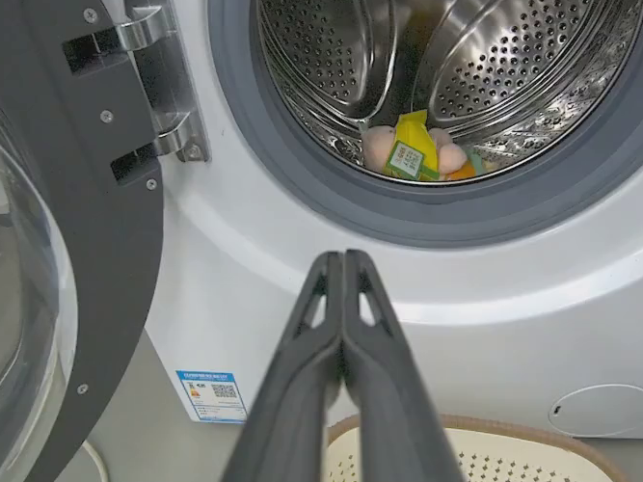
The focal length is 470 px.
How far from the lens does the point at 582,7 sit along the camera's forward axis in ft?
1.93

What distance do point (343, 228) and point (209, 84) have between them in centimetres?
16.3

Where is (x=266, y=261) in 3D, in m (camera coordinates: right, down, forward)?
(-0.052, 0.020, 0.445)

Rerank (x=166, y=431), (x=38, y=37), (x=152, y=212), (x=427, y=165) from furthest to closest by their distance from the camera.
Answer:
(x=166, y=431) > (x=427, y=165) > (x=152, y=212) > (x=38, y=37)

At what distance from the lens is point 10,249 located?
0.28 m

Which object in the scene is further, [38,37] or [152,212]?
[152,212]

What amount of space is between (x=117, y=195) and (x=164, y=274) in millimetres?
150

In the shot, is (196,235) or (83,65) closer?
(83,65)

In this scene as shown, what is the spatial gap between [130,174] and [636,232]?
1.314ft

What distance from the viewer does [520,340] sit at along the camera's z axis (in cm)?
44.9

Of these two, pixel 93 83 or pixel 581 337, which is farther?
pixel 581 337

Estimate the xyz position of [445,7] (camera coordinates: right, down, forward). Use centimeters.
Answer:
(17.0, -32.2, 63.1)

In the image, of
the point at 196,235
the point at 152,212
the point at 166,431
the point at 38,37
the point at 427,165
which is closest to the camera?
the point at 38,37

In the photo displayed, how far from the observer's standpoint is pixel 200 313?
486 mm

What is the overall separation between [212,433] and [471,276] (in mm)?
425

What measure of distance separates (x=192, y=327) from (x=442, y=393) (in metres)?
0.28

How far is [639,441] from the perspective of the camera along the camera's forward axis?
56.5 centimetres

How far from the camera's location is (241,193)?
411mm

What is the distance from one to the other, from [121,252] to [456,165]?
352mm

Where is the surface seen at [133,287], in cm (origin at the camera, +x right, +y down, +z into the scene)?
(-13.9, 3.5, 35.6)

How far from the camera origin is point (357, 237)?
1.394 feet

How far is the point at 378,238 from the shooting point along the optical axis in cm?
42.0

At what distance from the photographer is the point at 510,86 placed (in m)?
0.67
